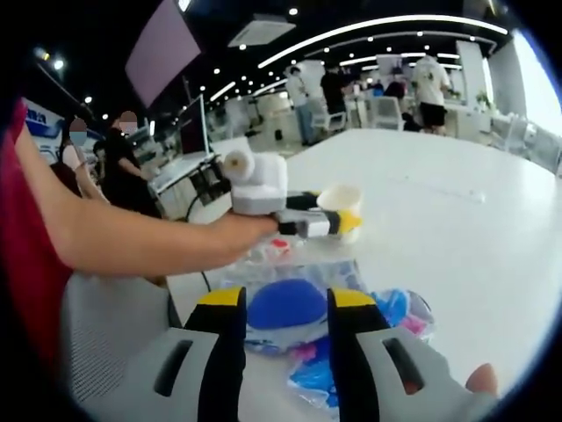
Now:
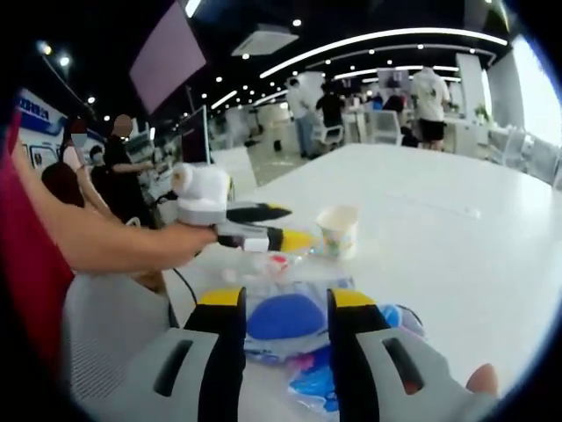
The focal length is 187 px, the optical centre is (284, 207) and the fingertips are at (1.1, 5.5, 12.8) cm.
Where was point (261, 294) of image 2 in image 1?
[261, 279]
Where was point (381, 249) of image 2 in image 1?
[384, 231]
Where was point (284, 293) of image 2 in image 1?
[286, 278]
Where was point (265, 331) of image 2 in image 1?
[265, 320]
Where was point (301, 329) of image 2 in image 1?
[303, 316]
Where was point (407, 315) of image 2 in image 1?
[416, 300]
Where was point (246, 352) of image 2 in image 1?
[246, 345]
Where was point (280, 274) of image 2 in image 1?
[281, 259]
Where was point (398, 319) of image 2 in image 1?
[406, 305]
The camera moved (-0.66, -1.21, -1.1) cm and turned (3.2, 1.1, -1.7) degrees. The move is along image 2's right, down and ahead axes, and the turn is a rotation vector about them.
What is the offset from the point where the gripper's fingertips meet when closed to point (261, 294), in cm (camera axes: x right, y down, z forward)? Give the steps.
Same point in image 1: (261, 279)
Lens distortion: small
Without the rotation = (261, 279) rotated by (-3.2, -1.1, 1.7) degrees = (254, 291)
Disparity in x = 254 - 261 = -7 px, too small to triangulate
Depth ≈ 27.7 cm
Right of the camera ≈ -3.8 cm
Down from the camera ≈ 14.0 cm
Offset = (right, down, depth) - fingertips = (-3.8, 14.0, 27.7) - (1.1, 5.5, 12.8) = (-4.9, 8.5, 14.9) cm
Between the fingers? no
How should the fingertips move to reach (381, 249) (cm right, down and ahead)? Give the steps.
Same point in image 1: (384, 231)
Lens distortion: too large to triangulate
Depth ≈ 31.0 cm
Right of the camera ≈ 18.1 cm
Down from the camera ≈ 7.8 cm
Offset = (right, down, depth) - fingertips = (18.1, 7.8, 31.0) - (1.1, 5.5, 12.8) = (17.0, 2.3, 18.2) cm
Between the fingers? no
